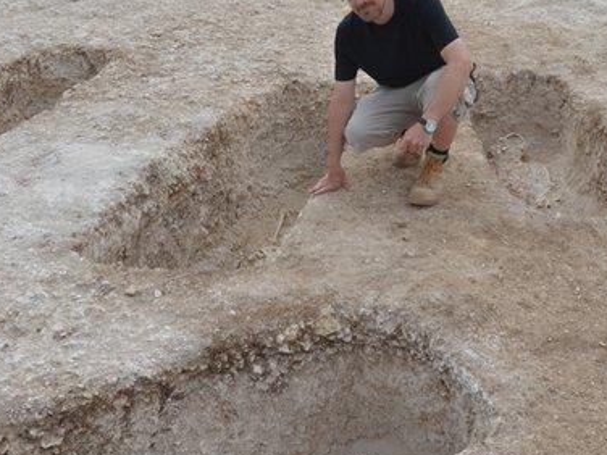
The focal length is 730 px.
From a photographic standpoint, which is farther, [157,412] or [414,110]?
[414,110]

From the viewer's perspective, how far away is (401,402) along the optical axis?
14.7 feet

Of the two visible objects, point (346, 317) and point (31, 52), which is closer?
point (346, 317)

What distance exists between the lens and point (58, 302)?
452cm

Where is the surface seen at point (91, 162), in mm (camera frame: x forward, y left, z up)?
(5789, 1640, 508)

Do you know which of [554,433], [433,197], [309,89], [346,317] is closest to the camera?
[554,433]

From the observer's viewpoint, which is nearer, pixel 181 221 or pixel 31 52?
pixel 181 221

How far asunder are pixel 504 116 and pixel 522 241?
9.16ft

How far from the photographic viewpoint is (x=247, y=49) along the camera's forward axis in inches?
303

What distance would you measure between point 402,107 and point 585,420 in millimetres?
2754

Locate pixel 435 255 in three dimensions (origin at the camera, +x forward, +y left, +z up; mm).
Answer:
(4883, -888, -191)

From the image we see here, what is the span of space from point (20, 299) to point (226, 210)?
225 centimetres

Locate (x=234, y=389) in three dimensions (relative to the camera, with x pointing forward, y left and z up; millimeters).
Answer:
(4374, 402, -959)

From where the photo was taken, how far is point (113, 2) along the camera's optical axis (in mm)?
9006

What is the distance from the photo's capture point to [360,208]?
18.0 ft

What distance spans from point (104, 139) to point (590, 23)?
19.2 feet

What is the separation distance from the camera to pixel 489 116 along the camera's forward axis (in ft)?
24.4

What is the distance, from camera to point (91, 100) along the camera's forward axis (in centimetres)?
676

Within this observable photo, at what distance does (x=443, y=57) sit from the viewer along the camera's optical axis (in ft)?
16.0

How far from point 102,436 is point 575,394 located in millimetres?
2554

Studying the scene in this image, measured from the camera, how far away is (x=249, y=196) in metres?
6.66

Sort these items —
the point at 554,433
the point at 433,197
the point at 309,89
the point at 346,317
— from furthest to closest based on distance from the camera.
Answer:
the point at 309,89 → the point at 433,197 → the point at 346,317 → the point at 554,433

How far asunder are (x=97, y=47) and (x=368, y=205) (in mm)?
3882
